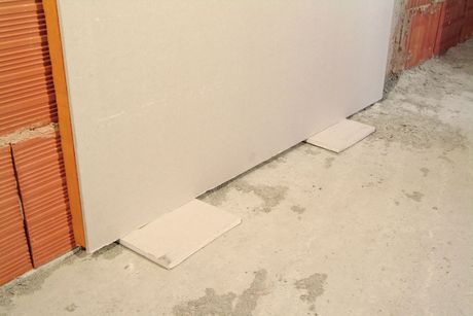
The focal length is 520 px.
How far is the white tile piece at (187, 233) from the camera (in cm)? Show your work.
Edges: (119, 242), (240, 219)
Real size ~ 24.9 cm
Size in the image = sqrt((240 - 119)**2 + (242 - 219)**2) = 123 px
Distance = focal length * real size / size in the image = 520 * 24.9 / 123 = 105.3 cm
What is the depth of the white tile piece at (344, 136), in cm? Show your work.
Edges: (306, 141), (375, 127)
Real size ~ 20.4 cm
Size in the image = sqrt((375 - 306)**2 + (141 - 127)**2) = 70 px
Distance = focal length * real size / size in the image = 520 * 20.4 / 70 = 151.5 cm
